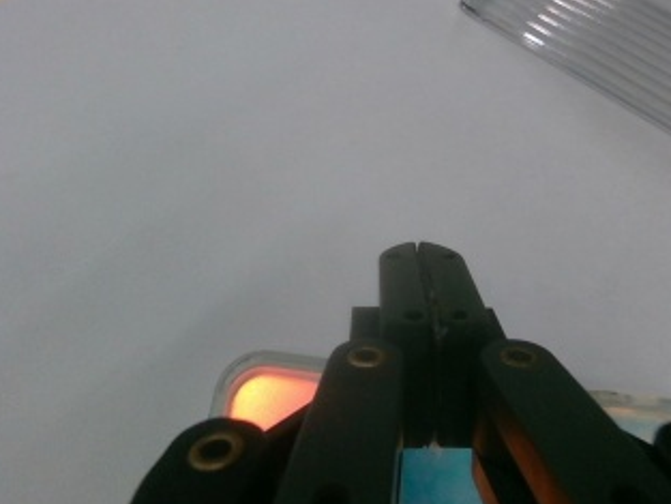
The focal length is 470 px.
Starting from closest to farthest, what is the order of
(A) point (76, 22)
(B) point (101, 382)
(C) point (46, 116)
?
(B) point (101, 382), (C) point (46, 116), (A) point (76, 22)

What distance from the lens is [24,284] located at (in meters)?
0.141

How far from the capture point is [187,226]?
155 millimetres

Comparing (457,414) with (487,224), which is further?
(487,224)

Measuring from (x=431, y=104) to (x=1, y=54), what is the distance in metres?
0.168

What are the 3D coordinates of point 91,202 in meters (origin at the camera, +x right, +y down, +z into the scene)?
(-0.079, -0.016, 0.156)

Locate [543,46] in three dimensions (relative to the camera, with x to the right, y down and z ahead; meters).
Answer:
(0.101, -0.100, 0.218)

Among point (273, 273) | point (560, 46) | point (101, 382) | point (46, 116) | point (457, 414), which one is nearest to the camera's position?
point (457, 414)

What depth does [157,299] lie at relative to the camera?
142 mm

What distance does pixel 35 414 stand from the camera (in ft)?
0.408

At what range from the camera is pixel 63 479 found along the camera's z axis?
118 mm

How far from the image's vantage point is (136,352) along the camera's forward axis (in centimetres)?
13.4

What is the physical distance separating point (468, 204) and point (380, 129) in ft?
0.152

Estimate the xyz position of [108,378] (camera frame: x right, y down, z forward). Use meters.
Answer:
(-0.061, 0.034, 0.130)

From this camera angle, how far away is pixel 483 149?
0.605 feet

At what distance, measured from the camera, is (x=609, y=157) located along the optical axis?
0.188 m

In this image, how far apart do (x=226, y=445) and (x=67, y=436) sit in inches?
3.30

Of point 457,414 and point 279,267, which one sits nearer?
point 457,414

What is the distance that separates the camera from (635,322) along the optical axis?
15.1cm

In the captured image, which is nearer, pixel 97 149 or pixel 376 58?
pixel 97 149

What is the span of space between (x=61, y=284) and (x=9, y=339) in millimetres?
19

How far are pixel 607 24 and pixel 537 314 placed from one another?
182 mm

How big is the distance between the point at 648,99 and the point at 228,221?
0.198 m
